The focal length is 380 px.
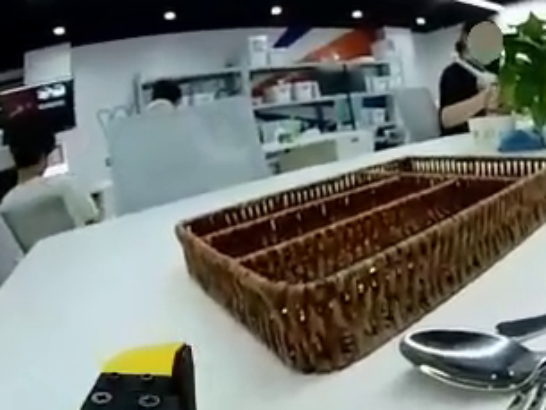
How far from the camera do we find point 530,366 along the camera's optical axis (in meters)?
0.126

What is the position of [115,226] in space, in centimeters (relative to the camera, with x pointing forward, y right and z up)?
(74.5, -33.6, -4.9)

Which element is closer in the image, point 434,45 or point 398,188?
point 398,188

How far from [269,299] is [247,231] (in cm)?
15.5

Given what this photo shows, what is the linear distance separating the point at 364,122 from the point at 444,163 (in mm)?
3614

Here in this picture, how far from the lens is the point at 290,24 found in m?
4.589

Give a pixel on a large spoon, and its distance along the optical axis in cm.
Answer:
(475, 353), 14.0 cm

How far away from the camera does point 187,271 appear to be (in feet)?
1.259

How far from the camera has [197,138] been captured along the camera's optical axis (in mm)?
1058

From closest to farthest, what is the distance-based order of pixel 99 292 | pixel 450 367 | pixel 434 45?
pixel 450 367, pixel 99 292, pixel 434 45

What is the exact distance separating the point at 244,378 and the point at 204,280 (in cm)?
12.9

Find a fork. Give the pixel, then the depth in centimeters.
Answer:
(545, 391), 11.4 centimeters

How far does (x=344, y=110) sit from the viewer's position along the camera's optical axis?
3.962m

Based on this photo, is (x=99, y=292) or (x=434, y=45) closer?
(x=99, y=292)

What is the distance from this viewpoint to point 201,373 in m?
0.208

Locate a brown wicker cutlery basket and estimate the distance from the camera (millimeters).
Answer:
(351, 244), 291 millimeters

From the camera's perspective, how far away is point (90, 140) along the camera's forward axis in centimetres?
398.7

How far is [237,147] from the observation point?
1.086m

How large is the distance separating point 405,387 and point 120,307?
0.267 meters

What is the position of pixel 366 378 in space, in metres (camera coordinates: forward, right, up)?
(0.172, 0.040, -0.088)
